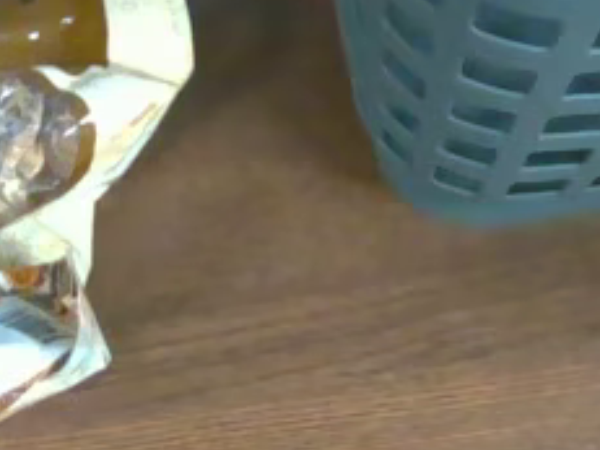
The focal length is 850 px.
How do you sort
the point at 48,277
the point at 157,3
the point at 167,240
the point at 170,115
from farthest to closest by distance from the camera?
the point at 170,115 > the point at 167,240 > the point at 157,3 > the point at 48,277

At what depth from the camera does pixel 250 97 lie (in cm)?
37.8

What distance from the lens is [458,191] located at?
309 mm

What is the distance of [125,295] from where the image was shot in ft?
1.092

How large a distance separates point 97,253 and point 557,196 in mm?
181

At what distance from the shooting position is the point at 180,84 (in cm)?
31.9

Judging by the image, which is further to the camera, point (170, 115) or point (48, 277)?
point (170, 115)

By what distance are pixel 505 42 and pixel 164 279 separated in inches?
6.78

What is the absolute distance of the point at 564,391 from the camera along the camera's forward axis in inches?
12.50

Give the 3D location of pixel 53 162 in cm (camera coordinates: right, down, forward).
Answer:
(-8.8, -2.2, 30.8)

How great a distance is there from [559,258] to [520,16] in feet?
0.483

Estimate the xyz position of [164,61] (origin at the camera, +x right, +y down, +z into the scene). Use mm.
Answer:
(-49, -59, 319)

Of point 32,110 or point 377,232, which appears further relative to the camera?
point 377,232

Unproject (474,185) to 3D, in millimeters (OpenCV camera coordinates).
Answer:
(63, -14, 303)

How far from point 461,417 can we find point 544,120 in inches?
4.72

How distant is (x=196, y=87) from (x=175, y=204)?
5.9cm

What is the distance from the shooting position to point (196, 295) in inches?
13.13

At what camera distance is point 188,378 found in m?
0.317

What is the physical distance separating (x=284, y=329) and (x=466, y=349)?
0.071m

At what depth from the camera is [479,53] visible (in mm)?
227

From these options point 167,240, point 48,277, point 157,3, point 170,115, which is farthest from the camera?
point 170,115

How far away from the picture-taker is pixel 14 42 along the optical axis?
1.107 ft
